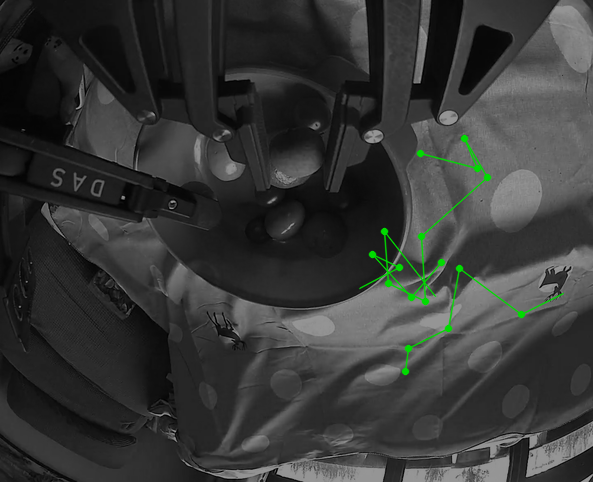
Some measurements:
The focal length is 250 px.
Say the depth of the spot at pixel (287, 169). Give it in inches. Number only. 4.7
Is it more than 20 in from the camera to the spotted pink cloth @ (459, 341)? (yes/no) no
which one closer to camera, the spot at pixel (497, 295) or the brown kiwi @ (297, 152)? brown kiwi @ (297, 152)
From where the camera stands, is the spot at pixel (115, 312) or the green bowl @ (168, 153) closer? green bowl @ (168, 153)
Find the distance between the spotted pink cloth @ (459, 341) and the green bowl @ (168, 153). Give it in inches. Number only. 18.3
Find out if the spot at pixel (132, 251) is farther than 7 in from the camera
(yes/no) yes
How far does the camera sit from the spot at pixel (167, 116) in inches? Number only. 2.9
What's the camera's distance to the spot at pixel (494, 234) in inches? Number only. 8.0
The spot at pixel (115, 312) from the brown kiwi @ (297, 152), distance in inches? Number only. 23.3
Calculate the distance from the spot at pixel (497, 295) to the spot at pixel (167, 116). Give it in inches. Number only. 15.3
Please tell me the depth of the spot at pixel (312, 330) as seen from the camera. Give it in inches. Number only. 15.7
